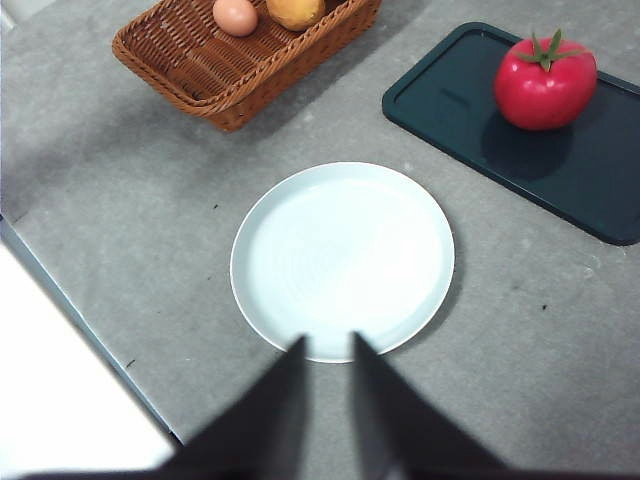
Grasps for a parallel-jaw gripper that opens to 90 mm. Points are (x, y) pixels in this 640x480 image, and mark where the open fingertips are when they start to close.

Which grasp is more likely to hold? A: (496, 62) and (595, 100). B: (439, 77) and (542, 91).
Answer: A

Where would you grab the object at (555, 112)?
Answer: [[490, 73], [600, 92]]

